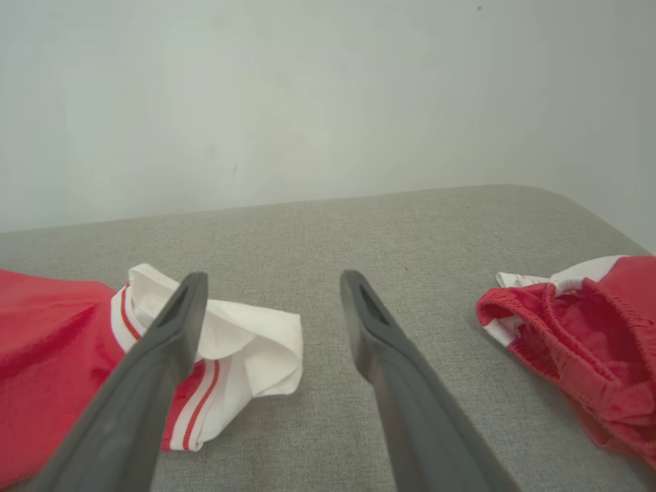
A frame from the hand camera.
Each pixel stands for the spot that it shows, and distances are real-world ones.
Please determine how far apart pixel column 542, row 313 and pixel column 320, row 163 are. 39.6 centimeters
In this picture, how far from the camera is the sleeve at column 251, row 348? 16.2 centimeters
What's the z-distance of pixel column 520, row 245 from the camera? 33.1 centimeters
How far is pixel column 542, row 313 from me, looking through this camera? 23.1 centimeters
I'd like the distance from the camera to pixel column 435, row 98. 51.2 centimeters
